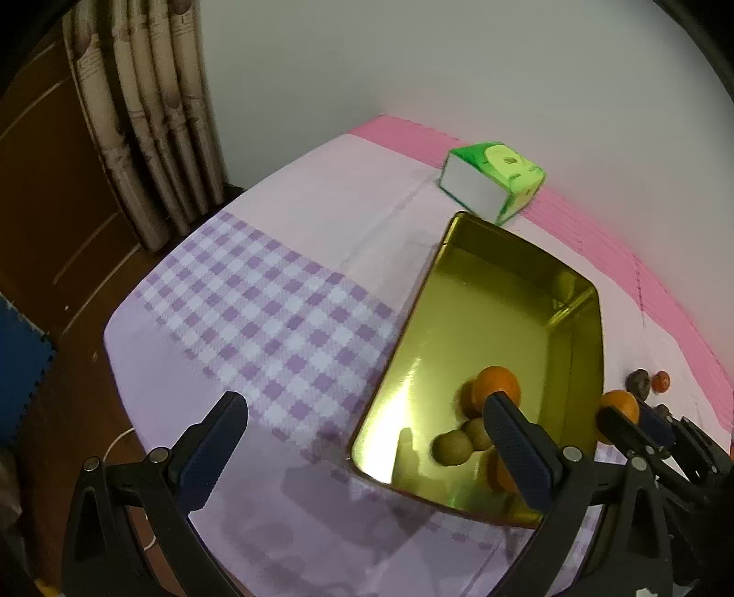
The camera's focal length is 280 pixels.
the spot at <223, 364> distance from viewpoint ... 7.8 in
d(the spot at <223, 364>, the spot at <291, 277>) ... 3.8 in
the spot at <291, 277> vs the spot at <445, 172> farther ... the spot at <445, 172>
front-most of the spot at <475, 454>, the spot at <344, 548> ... the spot at <344, 548>
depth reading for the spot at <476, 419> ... 7.2 in
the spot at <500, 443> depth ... 3.4 in
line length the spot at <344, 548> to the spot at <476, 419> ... 5.2 in
